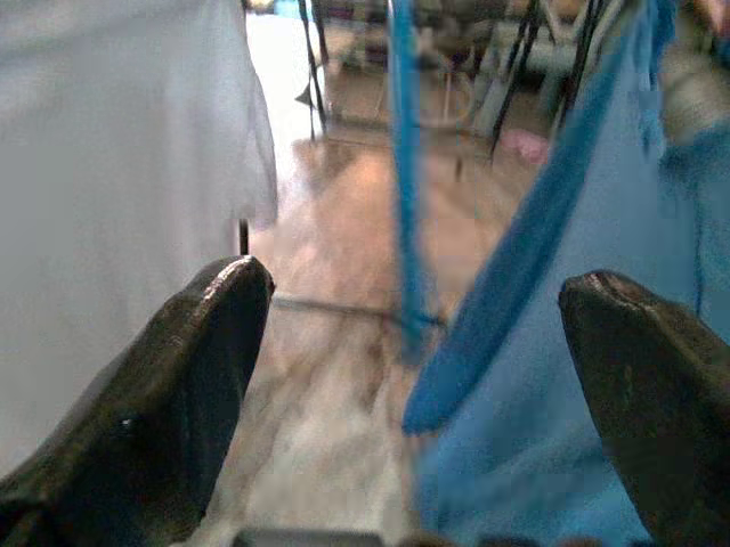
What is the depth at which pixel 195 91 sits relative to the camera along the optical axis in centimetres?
48.1

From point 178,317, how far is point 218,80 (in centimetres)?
49.7

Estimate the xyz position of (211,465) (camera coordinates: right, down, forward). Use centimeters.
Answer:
(-2.4, 3.1, 7.2)

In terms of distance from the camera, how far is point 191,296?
7.5 cm

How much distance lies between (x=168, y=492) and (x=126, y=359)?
0.063ft

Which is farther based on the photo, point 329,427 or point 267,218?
point 329,427

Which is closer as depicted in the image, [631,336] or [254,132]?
[631,336]

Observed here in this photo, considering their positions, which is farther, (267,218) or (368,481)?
(368,481)

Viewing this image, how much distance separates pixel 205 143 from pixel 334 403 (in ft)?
1.844

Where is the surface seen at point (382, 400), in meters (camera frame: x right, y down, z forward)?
(0.032, 0.260, 0.910)

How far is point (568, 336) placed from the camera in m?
0.101

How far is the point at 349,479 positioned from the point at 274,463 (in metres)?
0.134

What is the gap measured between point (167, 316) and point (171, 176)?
47.2cm

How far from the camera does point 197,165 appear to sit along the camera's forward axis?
518 mm

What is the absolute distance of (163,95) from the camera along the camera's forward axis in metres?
0.450

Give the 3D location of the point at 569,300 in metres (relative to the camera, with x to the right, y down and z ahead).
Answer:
(0.043, 0.007, 0.098)

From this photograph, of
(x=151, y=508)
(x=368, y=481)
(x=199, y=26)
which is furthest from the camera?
(x=368, y=481)

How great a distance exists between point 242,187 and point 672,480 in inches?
22.36

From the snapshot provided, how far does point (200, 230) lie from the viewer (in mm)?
556

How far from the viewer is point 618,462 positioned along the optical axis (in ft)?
0.270

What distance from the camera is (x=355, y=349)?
3.220 feet

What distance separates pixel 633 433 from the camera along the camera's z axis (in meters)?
0.077

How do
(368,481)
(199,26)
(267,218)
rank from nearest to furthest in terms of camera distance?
(199,26) → (267,218) → (368,481)
